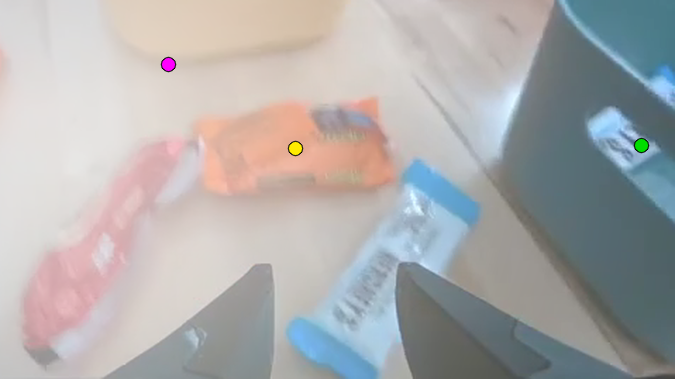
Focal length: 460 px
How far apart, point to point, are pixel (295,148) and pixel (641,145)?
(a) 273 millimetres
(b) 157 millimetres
b
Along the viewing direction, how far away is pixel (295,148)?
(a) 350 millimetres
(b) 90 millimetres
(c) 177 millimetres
c
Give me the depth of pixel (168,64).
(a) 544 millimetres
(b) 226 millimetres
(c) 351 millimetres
b
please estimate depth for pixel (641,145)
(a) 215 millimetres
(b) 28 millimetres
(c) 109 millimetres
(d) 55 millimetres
a
